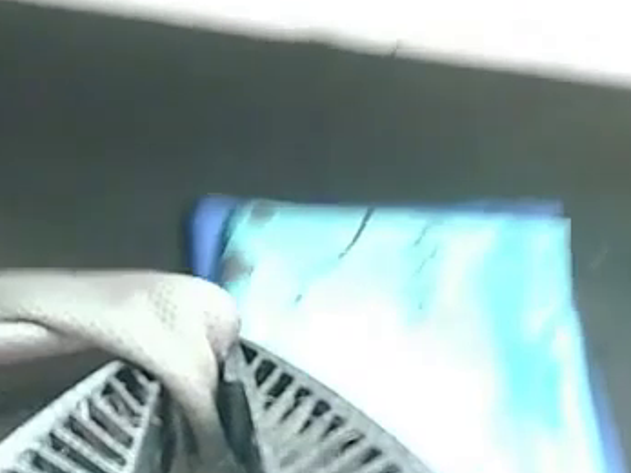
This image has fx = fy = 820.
Query: Estimate how far the point at (610, 177) lies from the point at (184, 86) in the physical scene.
Result: Approximately 25.9 centimetres.
Query: depth of the point at (411, 402)
Result: Approximately 37.8 centimetres.
Query: Quick one: depth of the point at (450, 191)?
Result: Approximately 48.0 centimetres.
Query: Along the viewing direction, how far away is the point at (597, 286)?
Result: Approximately 46.5 centimetres.
Query: Please tell me whether the point at (419, 288) or the point at (610, 177) is farther from the camera.
Result: The point at (610, 177).
Query: How far is the point at (597, 422) from me, looking through this camera?
Result: Approximately 41.9 centimetres.
